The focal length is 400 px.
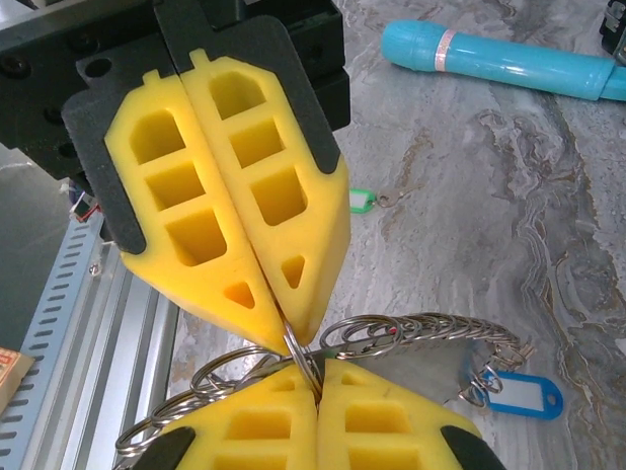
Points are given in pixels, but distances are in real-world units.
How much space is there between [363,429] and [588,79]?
36.0 centimetres

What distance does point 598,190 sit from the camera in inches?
11.15

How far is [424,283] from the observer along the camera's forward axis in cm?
27.5

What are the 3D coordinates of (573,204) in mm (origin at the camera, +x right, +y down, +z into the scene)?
(188, -22, 282)

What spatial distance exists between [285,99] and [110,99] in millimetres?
38

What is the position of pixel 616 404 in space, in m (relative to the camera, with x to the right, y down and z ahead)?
(0.163, 0.091, 0.210)

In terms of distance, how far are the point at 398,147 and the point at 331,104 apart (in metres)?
0.23

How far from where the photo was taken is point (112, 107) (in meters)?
0.09

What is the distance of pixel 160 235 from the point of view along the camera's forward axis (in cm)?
8.0

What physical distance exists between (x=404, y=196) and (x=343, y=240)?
0.24 metres

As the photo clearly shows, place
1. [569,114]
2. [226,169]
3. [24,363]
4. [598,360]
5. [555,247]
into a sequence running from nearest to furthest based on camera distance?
1. [226,169]
2. [598,360]
3. [555,247]
4. [24,363]
5. [569,114]

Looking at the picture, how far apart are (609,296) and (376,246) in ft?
0.49

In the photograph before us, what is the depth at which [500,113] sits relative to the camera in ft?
1.14

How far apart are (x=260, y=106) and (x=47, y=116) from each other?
62 millimetres

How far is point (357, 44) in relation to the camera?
1.523 ft

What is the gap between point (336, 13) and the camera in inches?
4.74

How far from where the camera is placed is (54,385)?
29.7 cm

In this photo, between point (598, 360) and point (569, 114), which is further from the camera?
point (569, 114)

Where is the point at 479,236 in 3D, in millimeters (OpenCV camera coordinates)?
(121, 1, 285)

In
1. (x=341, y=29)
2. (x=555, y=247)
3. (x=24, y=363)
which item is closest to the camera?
(x=341, y=29)

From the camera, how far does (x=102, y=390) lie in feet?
0.94

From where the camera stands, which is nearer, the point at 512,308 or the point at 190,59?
the point at 190,59

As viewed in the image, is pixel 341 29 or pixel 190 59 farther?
pixel 341 29
